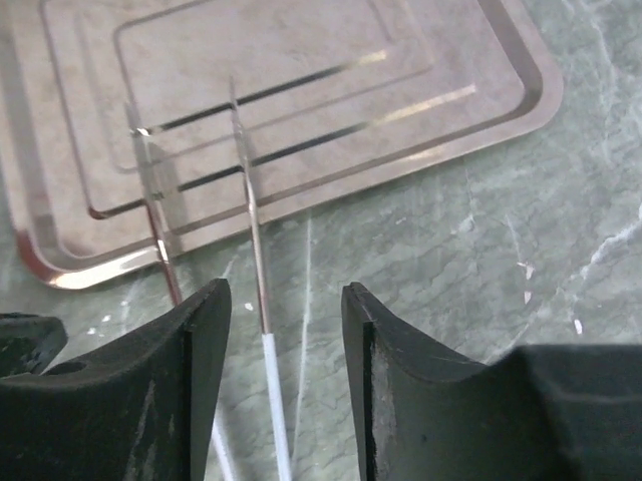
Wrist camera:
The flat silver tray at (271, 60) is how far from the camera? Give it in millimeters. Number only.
289
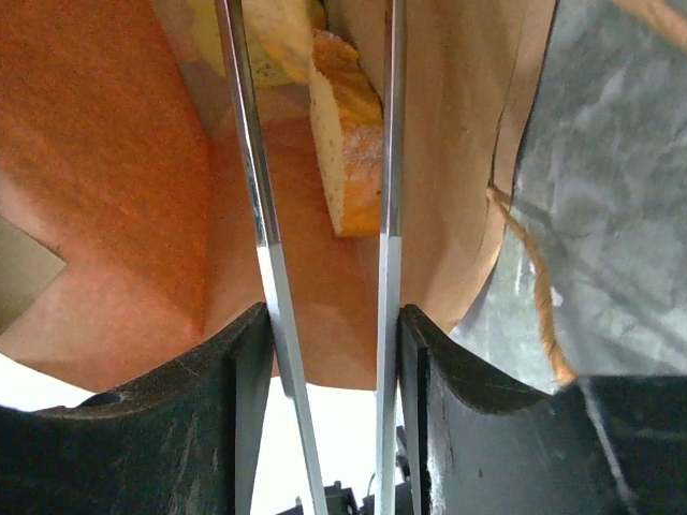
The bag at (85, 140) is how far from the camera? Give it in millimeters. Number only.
217
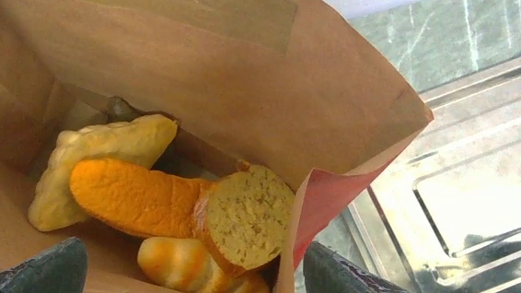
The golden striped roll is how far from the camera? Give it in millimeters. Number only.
308
